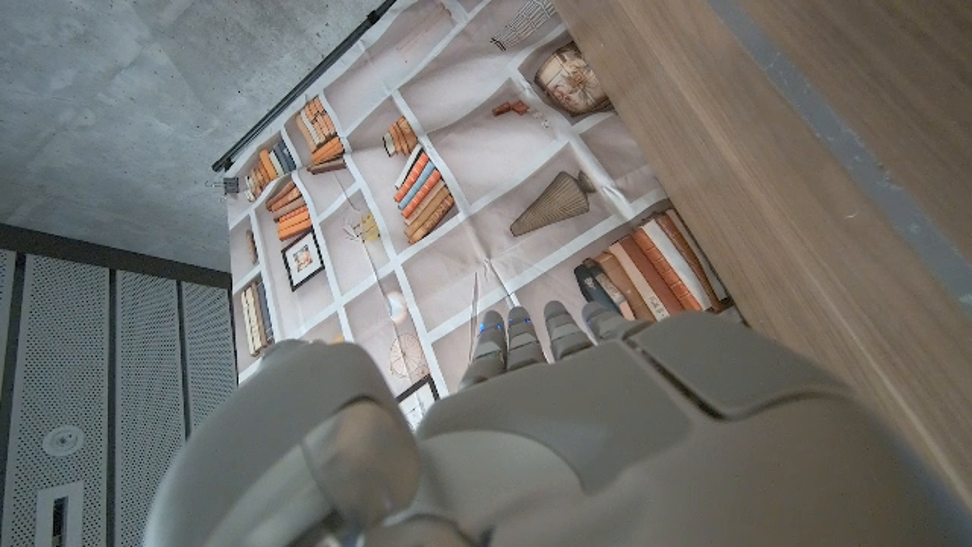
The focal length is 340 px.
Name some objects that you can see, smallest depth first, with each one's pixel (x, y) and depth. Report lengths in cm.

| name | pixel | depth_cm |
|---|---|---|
| wooden panel | [811, 265] | 25.6 |
| printed bookshelf curtain | [463, 160] | 60.0 |
| perforated metal panel | [149, 409] | 109.0 |
| perforated metal panel | [210, 359] | 130.0 |

